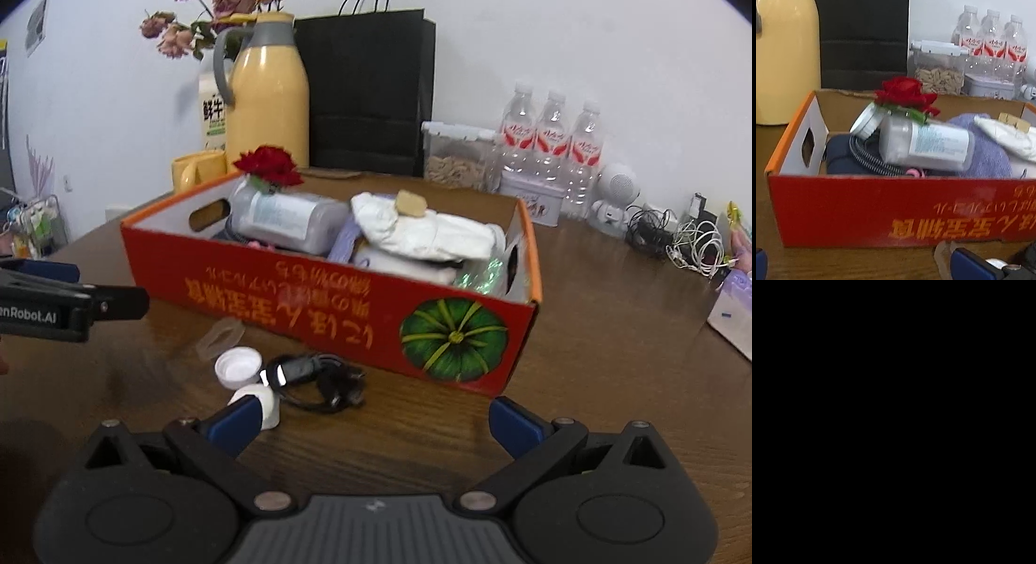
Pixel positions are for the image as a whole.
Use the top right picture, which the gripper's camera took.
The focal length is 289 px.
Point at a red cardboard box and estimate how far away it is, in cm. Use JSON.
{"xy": [939, 207], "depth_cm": 20.1}
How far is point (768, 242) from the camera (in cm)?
23.2
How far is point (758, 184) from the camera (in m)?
0.307
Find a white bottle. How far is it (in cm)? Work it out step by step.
Position in the image: (923, 145)
Edges: (880, 137), (972, 154)
Size in pixels = sqrt((972 - 880)^2 + (154 - 137)^2) = 94 px
Real size ≈ 8.8 cm
Depth = focal length * real size / size in pixels = 289 * 8.8 / 94 = 27.1 cm
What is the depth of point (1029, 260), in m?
0.197
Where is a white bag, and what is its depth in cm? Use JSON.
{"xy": [1019, 142], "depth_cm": 24.4}
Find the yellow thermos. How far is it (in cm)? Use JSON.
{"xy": [778, 37], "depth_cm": 38.3}
